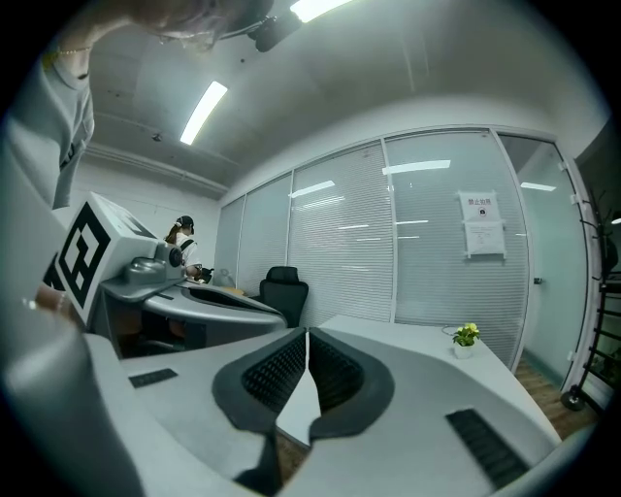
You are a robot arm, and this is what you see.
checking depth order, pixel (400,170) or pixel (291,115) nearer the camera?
Pixel (400,170) is closest.
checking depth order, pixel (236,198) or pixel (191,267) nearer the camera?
Pixel (191,267) is closest.
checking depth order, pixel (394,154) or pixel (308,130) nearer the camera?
Pixel (394,154) is closest.
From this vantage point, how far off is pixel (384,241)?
The depth is 41.3 in.
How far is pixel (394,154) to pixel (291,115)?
Approximately 68.3 in.
